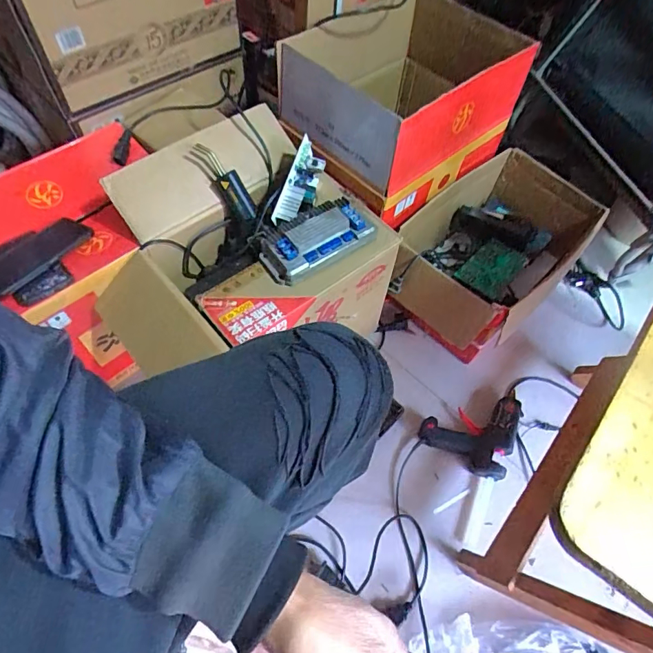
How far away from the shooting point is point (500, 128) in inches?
35.71

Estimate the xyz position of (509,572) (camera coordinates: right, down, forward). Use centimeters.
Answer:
(26.0, 34.9, 65.8)

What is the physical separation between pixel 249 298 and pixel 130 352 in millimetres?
208

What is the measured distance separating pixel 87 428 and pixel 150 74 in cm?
73.9

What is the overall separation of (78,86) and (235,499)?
2.484 ft

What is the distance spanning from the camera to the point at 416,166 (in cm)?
82.9

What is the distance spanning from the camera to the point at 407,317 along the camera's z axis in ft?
3.16

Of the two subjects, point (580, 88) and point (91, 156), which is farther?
point (580, 88)

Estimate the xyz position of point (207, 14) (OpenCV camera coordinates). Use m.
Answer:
(-0.198, -0.519, 0.769)

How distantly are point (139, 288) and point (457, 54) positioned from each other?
2.567 ft

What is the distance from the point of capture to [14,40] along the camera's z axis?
714mm

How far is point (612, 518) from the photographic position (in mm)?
268

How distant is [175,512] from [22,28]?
2.471 feet

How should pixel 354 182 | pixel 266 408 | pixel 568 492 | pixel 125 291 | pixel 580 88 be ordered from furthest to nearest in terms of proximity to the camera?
pixel 580 88
pixel 354 182
pixel 125 291
pixel 266 408
pixel 568 492

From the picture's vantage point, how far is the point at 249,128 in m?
0.72

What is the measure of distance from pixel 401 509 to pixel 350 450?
476 mm

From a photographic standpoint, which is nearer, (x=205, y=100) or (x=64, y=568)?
(x=64, y=568)

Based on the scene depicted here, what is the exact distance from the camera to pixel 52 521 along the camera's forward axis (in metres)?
0.27

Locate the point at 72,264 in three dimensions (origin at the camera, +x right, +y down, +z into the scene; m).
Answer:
(-0.384, -0.093, 0.700)

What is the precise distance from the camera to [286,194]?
2.356 ft

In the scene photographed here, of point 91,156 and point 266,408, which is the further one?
point 91,156

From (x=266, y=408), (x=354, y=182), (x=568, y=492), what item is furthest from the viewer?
(x=354, y=182)

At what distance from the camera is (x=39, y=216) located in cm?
76.3
